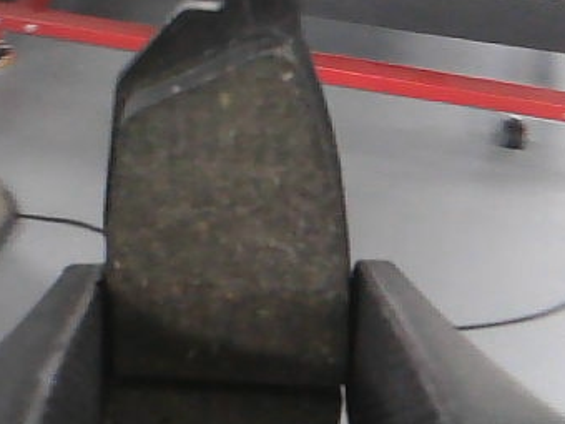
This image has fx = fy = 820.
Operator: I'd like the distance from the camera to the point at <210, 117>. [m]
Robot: It's about 0.119 metres away.
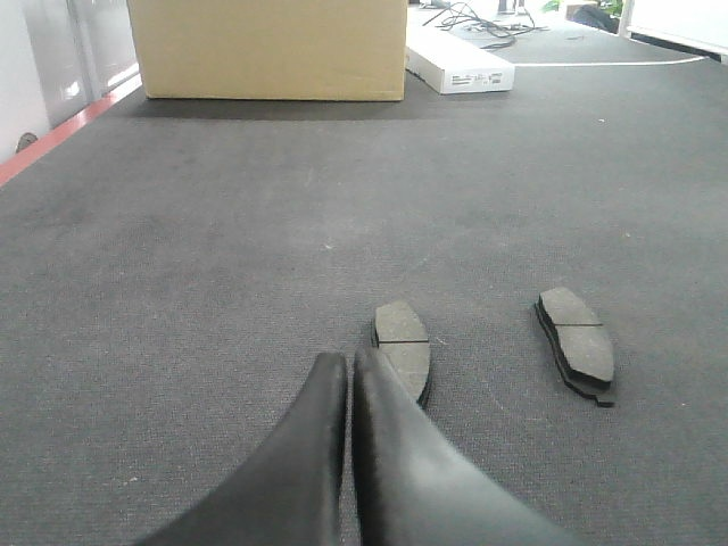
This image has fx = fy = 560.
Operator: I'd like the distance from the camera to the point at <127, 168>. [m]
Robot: It's about 0.686 metres away.
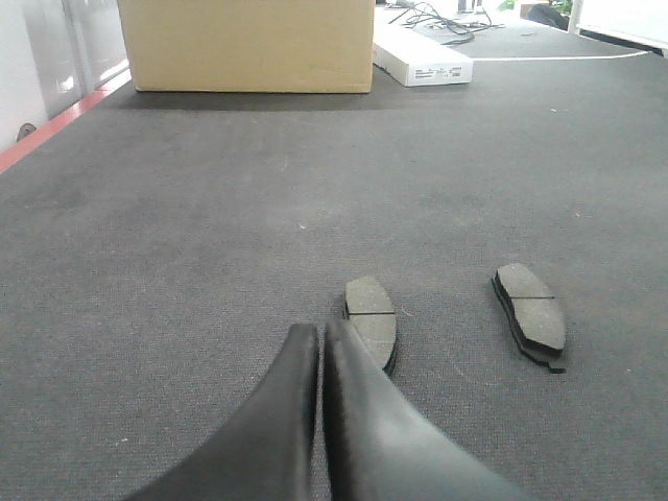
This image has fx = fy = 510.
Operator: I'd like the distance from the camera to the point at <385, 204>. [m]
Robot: It's about 0.550 metres away.
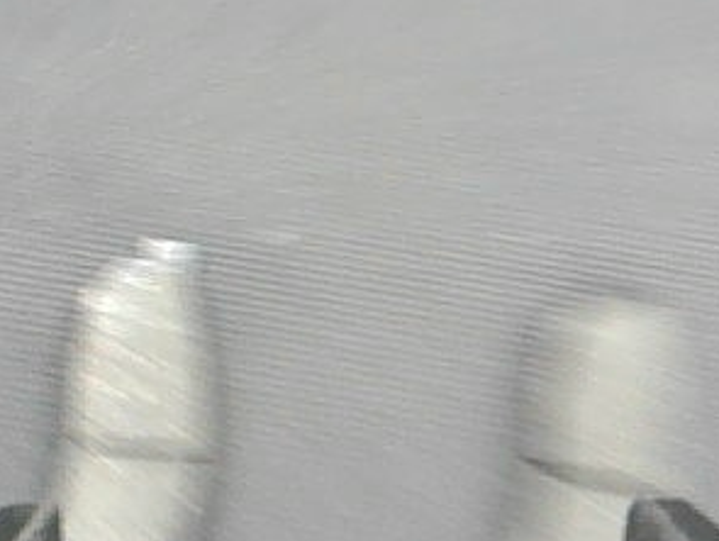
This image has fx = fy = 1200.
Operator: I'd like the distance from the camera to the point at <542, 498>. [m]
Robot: It's about 0.310 metres away.
